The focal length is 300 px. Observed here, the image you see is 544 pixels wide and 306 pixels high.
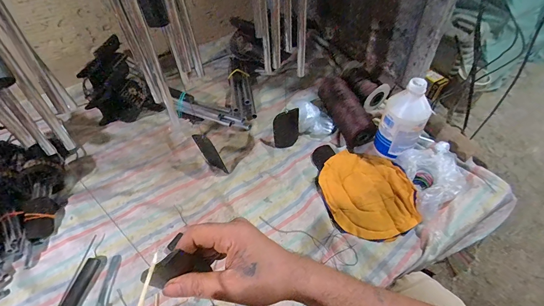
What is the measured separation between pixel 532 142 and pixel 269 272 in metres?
0.958

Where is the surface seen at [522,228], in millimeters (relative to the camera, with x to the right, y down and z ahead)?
(712, 213, 844)

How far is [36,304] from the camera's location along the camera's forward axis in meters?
0.422

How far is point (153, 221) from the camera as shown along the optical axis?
496mm

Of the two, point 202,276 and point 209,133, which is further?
point 209,133

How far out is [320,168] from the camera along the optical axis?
1.781 feet

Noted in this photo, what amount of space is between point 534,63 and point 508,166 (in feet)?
1.511

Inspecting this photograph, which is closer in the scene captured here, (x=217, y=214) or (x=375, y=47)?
(x=217, y=214)

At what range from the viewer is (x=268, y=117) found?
650mm

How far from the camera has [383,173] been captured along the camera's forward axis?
536mm

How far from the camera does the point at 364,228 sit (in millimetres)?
476

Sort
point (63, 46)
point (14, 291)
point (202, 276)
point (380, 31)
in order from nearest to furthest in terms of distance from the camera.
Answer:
point (202, 276)
point (14, 291)
point (380, 31)
point (63, 46)

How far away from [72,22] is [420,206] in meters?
0.798

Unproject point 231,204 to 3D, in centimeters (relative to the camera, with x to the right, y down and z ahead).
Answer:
(-6.9, 9.0, 51.2)

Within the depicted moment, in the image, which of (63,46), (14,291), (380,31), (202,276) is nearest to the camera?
(202,276)

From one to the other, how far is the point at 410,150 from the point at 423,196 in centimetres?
9.0

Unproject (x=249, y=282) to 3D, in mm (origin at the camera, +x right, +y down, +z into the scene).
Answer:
(-20, 117, 269)

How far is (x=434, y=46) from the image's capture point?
0.539 m

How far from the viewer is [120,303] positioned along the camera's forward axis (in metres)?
0.417

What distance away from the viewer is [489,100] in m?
1.013

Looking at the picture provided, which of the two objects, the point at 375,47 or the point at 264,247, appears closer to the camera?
the point at 264,247

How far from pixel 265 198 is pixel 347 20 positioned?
454 millimetres

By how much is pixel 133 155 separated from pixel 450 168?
23.45 inches
